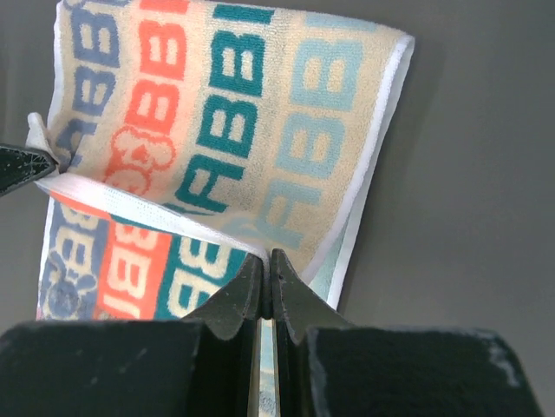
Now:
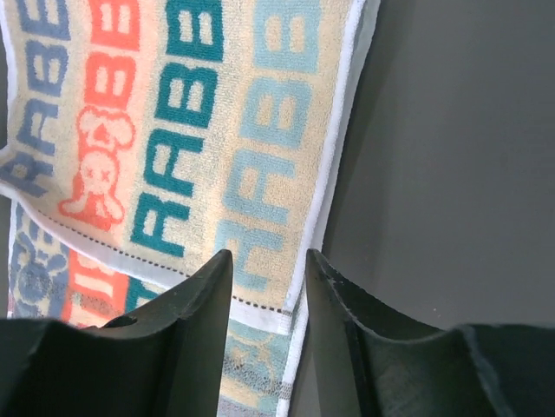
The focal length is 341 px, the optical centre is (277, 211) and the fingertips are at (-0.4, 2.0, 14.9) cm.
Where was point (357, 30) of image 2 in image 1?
[395, 75]
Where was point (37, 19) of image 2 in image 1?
[90, 48]
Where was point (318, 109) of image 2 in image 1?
[351, 144]
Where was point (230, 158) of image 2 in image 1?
[265, 187]
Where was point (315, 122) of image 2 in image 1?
[347, 156]
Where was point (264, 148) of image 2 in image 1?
[295, 179]
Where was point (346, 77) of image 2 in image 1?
[382, 116]
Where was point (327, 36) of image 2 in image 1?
[366, 78]
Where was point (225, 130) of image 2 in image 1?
[263, 161]
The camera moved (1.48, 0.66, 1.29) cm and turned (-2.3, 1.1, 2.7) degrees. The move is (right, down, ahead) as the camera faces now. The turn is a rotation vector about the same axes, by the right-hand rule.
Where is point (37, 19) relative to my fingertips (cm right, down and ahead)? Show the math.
In image 1: (90, 48)
Lens distortion: small
With the camera's turn undone = (90, 48) rotated by (2.3, -1.1, -2.7) degrees = (69, 38)
Shift in x = 69 - 37 = 32 px
Pixels from centre = 69 - 277 = -208 px
Depth = (focal length * move right - pixels from centre * move ahead) / shift = (341 * 1.48 - (-208) * 1.29) / 32 = (504.68 - (-268.32)) / 32 = 773 / 32 = 24.2 cm
Right of the camera ~ -17.3 cm
Down from the camera ~ -13.8 cm
From the fingertips = (right, down, depth) - fingertips = (-17.3, -13.8, 24.2) - (-0.4, 2.0, 14.9) = (-16.9, -15.8, 9.3) cm
Would closing now pinch that exact spot? no
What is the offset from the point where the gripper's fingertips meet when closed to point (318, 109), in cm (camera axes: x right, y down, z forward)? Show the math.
In image 1: (351, 144)
Lens distortion: small
With the camera's turn undone = (351, 144) rotated by (2.3, -1.1, -2.7) degrees = (341, 127)
Shift in x = 341 - 318 = 23 px
Pixels from centre = 341 - 277 = 64 px
Depth = (focal length * move right - pixels from centre * move ahead) / shift = (341 * 1.48 - 64 * 1.29) / 23 = (504.68 - 82.56) / 23 = 422.12 / 23 = 18.4 cm
Right of the camera = (x - centre x) * depth / focal length = (318 - 277) * 18.4 / 341 = 2.2 cm
Down from the camera = (y - centre y) * depth / focal length = (109 - 211) * 18.4 / 341 = -5.5 cm
From the fingertips = (right, down, depth) - fingertips = (2.2, -5.5, 18.4) - (-0.4, 2.0, 14.9) = (2.6, -7.5, 3.5) cm
Would closing now pinch that exact spot? no
